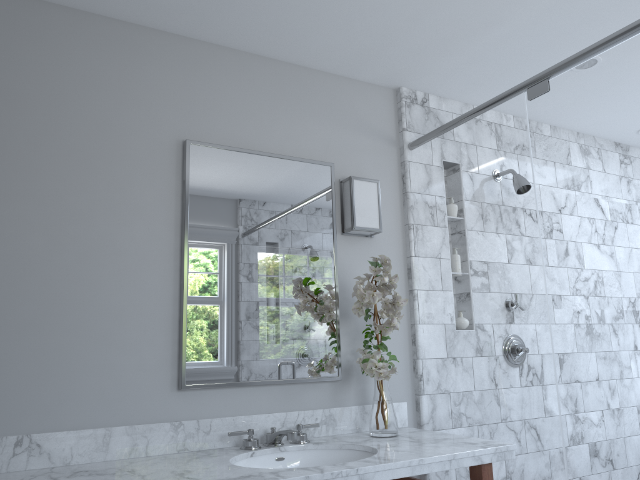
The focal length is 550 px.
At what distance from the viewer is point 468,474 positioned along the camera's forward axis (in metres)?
4.58

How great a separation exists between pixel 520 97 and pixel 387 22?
456 centimetres

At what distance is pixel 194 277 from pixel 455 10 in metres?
1.48

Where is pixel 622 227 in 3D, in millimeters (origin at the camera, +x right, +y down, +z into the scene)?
(3046, -129, 5576)

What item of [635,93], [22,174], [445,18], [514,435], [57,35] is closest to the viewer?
[22,174]

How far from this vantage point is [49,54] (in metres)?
2.06

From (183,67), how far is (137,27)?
0.23 metres

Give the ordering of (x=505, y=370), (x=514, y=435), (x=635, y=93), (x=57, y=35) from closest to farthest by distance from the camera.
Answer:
1. (x=57, y=35)
2. (x=514, y=435)
3. (x=505, y=370)
4. (x=635, y=93)

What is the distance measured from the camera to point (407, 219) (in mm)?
2724

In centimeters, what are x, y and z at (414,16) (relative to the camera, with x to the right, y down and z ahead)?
(38, -91, 226)

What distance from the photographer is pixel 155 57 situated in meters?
2.27

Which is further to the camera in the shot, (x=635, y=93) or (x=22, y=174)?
(x=635, y=93)

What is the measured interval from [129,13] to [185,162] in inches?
24.4

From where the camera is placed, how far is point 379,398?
227 centimetres

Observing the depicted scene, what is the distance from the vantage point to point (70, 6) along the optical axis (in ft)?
6.99

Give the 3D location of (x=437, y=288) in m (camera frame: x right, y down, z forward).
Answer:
(1.21, 0.50, 5.71)

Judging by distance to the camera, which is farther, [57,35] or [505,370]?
[505,370]

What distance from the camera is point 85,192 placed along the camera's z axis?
2.03 metres

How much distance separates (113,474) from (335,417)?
3.15 feet

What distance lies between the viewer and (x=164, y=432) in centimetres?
199

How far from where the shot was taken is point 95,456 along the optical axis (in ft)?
6.13

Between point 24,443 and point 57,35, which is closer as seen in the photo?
point 24,443

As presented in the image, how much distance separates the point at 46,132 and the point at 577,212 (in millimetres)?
5163
